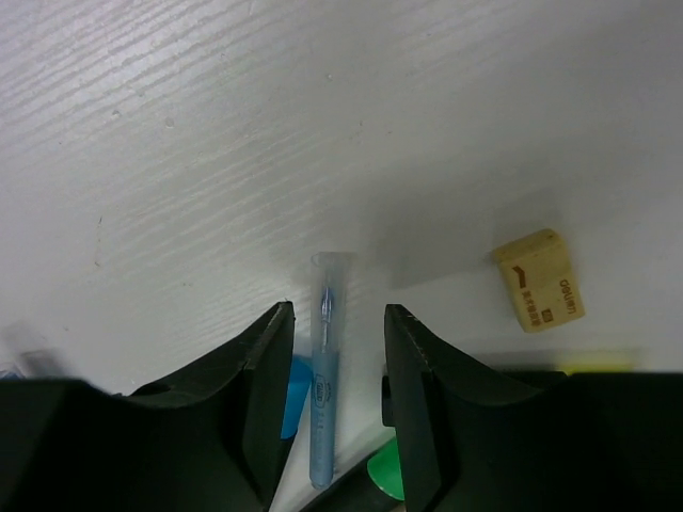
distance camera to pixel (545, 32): 12 cm
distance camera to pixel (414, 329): 11 cm
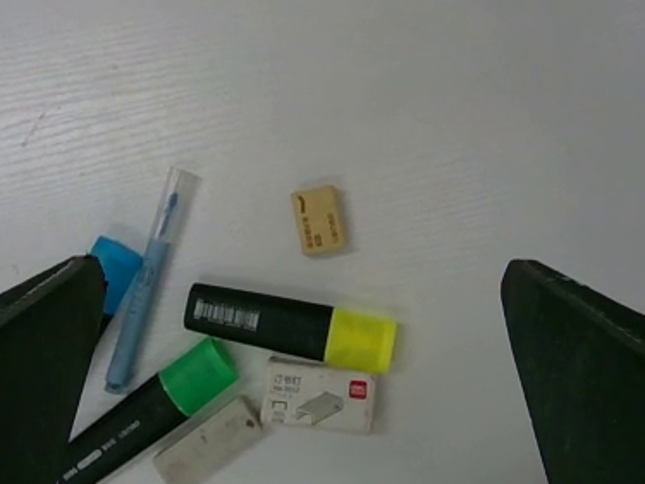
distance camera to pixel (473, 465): 35 cm
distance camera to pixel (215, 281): 35 cm
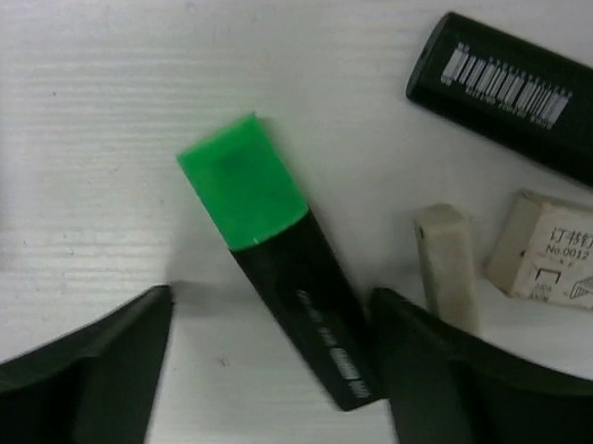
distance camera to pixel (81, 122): 13 cm
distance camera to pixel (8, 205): 14 cm
